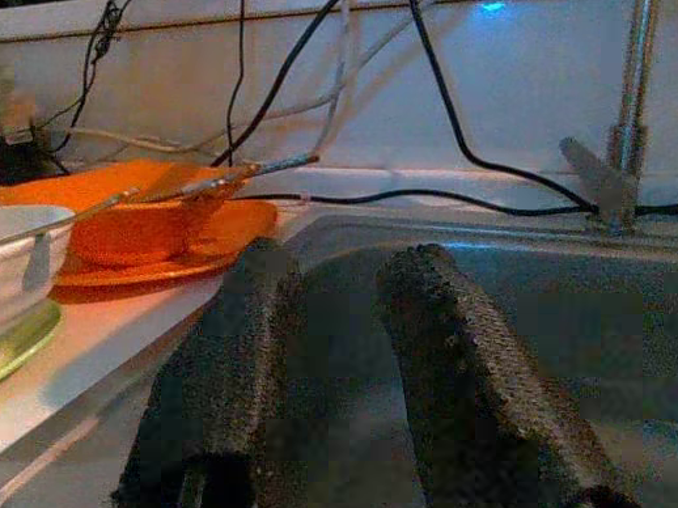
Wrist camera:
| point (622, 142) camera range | 0.426 m |
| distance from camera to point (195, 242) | 0.438 m |
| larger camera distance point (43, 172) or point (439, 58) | point (43, 172) |
